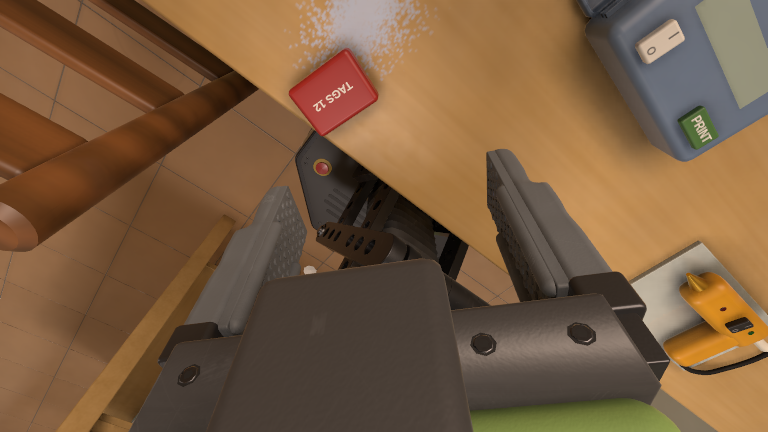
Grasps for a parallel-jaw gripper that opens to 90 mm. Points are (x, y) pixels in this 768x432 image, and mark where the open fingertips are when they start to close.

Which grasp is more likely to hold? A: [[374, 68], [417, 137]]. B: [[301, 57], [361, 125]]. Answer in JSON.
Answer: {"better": "B", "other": "slips"}

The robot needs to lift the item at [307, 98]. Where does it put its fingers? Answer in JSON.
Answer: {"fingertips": [[309, 54], [359, 125]]}

